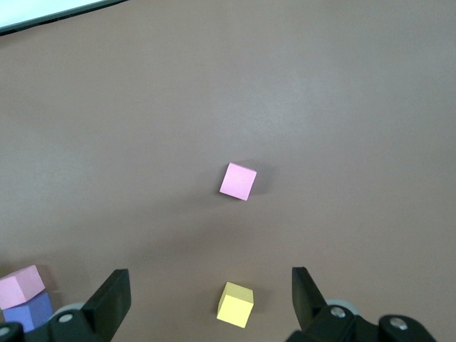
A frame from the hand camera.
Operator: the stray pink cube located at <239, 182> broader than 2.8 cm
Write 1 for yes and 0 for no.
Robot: 1
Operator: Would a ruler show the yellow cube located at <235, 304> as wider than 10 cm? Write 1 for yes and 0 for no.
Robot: 0
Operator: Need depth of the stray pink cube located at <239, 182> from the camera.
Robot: roughly 56.3 cm
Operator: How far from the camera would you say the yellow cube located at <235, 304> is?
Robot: roughly 58.4 cm
